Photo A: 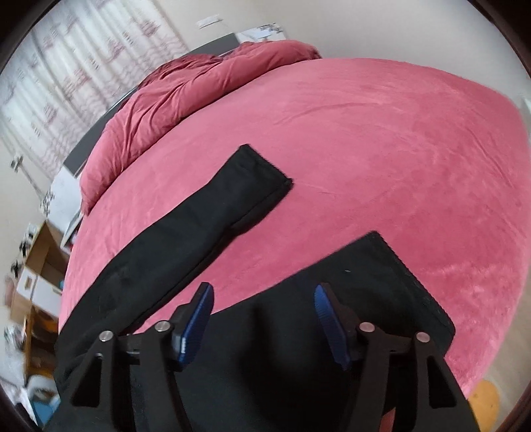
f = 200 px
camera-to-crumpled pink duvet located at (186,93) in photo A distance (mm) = 816
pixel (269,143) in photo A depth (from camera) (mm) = 379
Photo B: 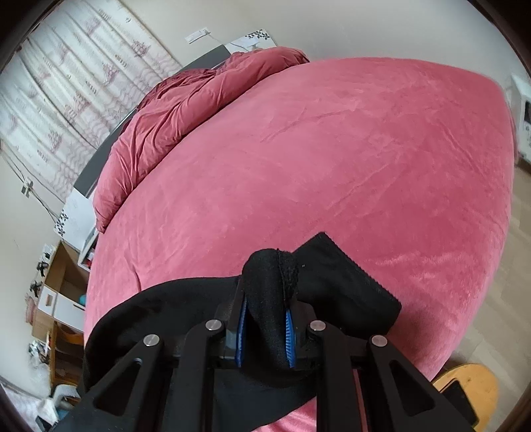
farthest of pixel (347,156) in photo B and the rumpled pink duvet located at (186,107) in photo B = rumpled pink duvet located at (186,107) in photo B
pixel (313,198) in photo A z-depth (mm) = 255
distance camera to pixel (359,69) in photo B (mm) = 517
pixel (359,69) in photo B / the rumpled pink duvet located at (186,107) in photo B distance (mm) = 884
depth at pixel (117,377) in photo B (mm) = 43
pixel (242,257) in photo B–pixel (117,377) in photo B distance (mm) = 268
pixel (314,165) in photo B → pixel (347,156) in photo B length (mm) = 64
